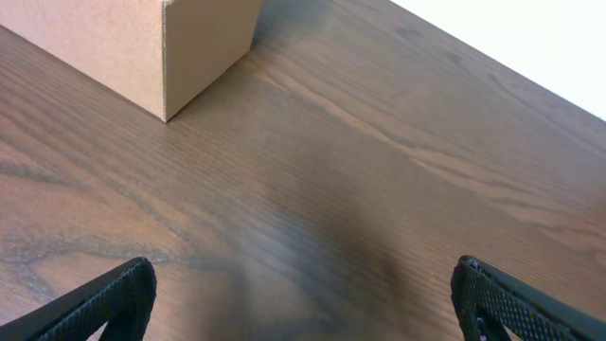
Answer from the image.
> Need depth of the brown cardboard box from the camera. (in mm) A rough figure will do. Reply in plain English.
Measured from the camera, the brown cardboard box is 192 millimetres away.
